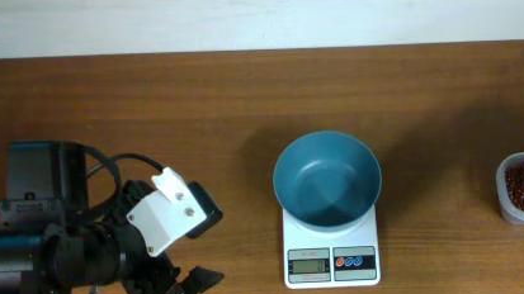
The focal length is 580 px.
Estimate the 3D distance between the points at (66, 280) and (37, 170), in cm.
9.9
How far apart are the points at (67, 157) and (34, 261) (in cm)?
12.0
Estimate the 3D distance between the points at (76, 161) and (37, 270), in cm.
12.9
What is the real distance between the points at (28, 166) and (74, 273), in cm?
9.7
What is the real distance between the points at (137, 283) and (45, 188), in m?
0.14
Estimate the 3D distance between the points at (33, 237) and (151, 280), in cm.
16.3
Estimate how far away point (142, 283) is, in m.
0.57
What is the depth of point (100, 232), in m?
0.53
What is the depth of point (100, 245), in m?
0.52
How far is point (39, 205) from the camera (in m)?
0.46
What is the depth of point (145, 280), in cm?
56.6
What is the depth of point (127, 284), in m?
0.58
